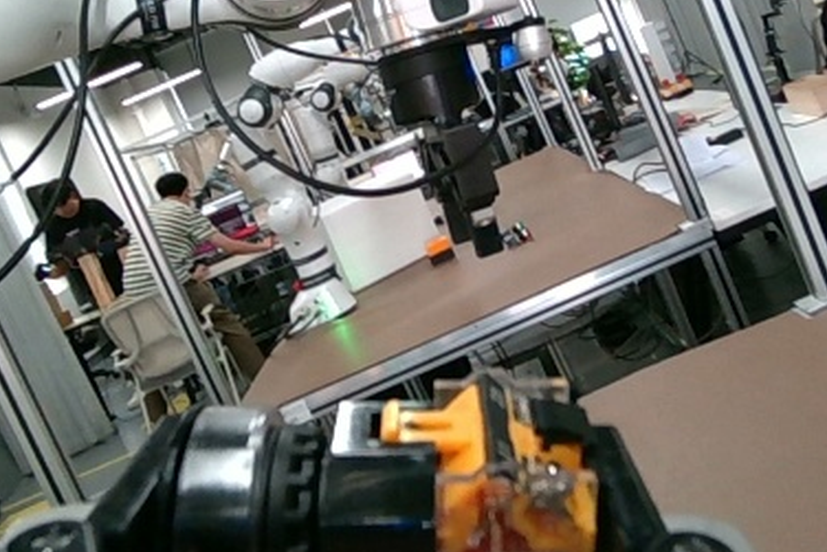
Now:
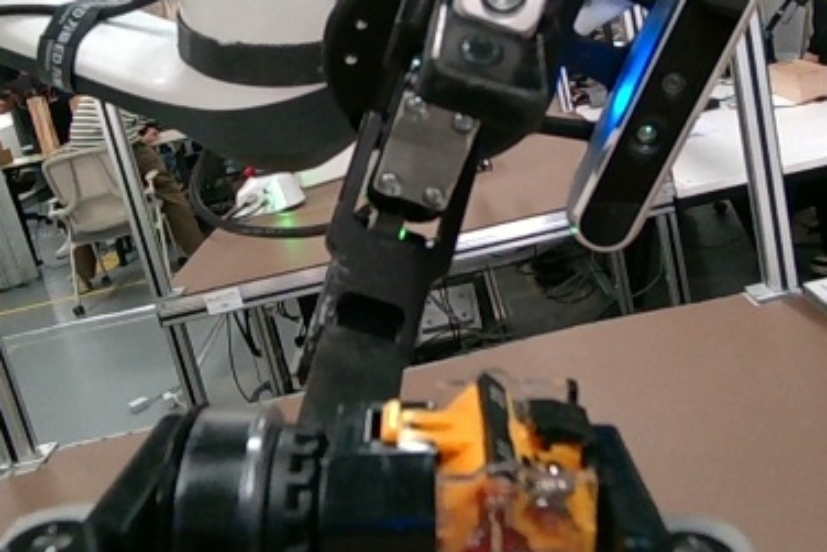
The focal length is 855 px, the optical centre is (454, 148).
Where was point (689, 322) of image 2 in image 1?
[746, 345]
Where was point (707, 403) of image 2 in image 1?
[774, 421]
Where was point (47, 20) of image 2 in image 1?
moved
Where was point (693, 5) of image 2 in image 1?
moved
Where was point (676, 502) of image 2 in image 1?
[759, 522]
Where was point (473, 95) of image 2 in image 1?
moved
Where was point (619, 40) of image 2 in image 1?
moved
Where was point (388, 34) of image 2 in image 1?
moved
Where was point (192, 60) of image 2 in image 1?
moved
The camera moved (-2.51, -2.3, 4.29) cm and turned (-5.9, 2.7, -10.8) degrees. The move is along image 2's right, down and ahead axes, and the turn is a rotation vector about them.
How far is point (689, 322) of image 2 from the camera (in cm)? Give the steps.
In image 1: (746, 345)
Lens distortion: small
With the camera's turn undone = (746, 345) rotated by (5.9, -2.7, 10.8) degrees = (664, 298)
Disparity in x = 664 − 689 = -25 px
Pixels from centre = 664 − 454 = 210 px
Depth = (focal length × move right − pixels from centre × move ahead) / disparity = (855 × (-2.51) − 210 × 4.29) / (-25) = (-2146.05 − 900.9) / (-25) = -3046.95 / (-25) = 121.9 cm
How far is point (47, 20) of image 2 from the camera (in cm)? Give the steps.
In image 1: it moved, so can't triangulate
Depth ≈ 40.8 cm
